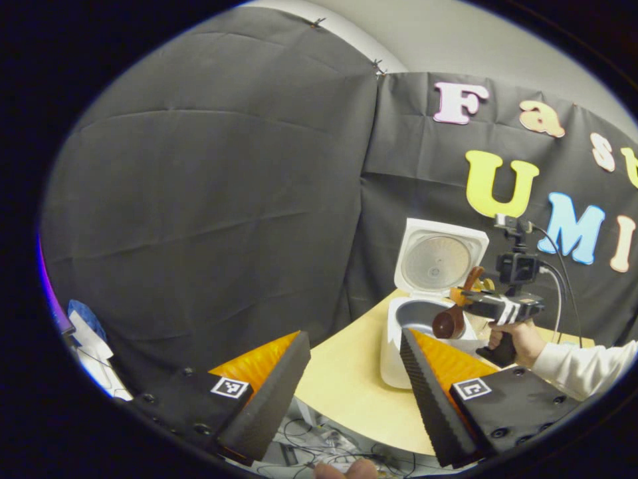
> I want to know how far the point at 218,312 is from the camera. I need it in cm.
69.5
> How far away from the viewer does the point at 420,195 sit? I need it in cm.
96.9
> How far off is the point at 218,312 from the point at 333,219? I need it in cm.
72.0
